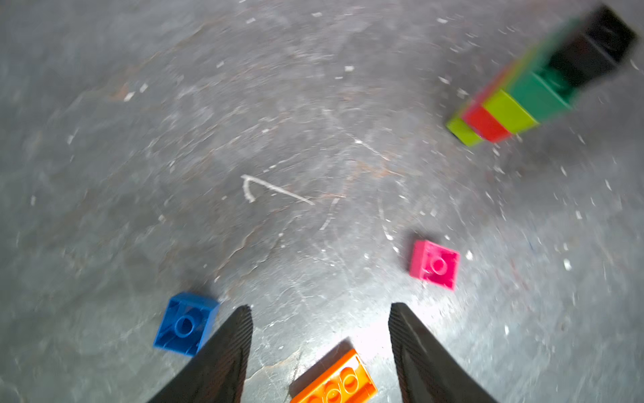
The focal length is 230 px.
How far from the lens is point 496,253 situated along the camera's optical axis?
226 mm

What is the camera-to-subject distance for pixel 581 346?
220mm

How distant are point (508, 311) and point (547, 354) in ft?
0.167

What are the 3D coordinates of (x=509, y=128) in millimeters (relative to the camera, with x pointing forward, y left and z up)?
(183, -153, 49)

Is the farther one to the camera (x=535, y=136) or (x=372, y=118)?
(x=535, y=136)

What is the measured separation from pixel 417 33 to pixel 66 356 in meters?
0.429

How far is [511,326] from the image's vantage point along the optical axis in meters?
0.215

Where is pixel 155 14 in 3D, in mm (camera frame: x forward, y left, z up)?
(226, 167, 168)

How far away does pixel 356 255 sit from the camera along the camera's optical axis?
20.9 cm

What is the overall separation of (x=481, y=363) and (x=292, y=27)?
361 mm

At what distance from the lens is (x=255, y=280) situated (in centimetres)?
19.5

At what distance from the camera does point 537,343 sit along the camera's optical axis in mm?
215

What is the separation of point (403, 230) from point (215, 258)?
0.174m

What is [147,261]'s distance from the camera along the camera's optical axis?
18.7 centimetres

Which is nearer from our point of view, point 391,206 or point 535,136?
point 391,206

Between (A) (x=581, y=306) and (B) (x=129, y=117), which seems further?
(A) (x=581, y=306)

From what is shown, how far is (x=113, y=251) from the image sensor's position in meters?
0.185
